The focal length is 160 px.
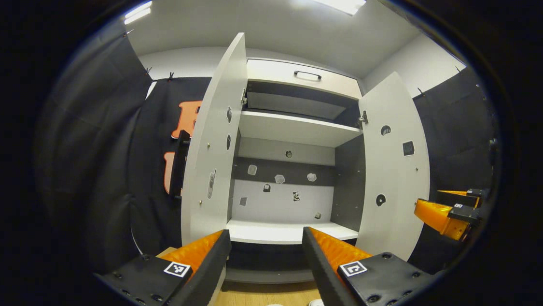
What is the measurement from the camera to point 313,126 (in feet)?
1.69

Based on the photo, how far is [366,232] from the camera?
369 millimetres

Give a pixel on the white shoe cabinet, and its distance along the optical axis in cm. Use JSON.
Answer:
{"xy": [290, 128], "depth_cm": 55.1}

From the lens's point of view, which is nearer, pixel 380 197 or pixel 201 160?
pixel 201 160

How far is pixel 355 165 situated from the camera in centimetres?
52.9

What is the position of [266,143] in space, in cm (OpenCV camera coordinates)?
(-2.3, -4.8, 67.5)

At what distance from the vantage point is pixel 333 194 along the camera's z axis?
660mm

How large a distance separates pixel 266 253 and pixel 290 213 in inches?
10.41

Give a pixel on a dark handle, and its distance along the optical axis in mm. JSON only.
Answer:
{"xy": [308, 74], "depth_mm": 553}

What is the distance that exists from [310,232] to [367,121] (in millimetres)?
503

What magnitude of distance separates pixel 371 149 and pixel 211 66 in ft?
4.48

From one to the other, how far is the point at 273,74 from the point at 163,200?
3.026ft

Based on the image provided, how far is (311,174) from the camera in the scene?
0.67 metres

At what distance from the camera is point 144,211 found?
62.0cm

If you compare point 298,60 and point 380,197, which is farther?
point 298,60

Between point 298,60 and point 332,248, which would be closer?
point 332,248

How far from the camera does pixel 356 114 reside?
54.3cm

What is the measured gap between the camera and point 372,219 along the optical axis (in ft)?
1.19

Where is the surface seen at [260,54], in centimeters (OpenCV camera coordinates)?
(-16.0, -179.4, 201.2)
